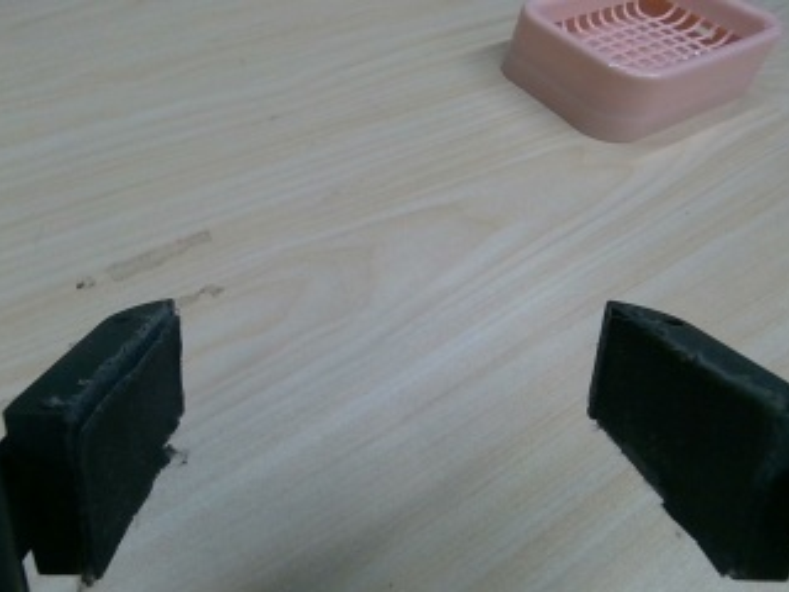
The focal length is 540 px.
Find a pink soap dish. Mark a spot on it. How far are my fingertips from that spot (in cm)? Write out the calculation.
Where the fingertips would meet: pixel (386, 331), depth ~ 11.4 cm
Pink soap dish: pixel (664, 77), depth ~ 23.5 cm
Forward = object depth - fingertip depth = 23.5 - 11.4 = 12.1 cm
Right of the fingertips ~ 13.4 cm
Down from the fingertips ~ -10.4 cm
Total distance = sqrt(forward**2 + right**2 + down**2) = sqrt(12.1**2 + 13.4**2 + (-10.4)**2) = 20.8 cm
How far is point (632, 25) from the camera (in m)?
0.292
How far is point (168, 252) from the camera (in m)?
0.202
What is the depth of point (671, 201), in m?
0.234
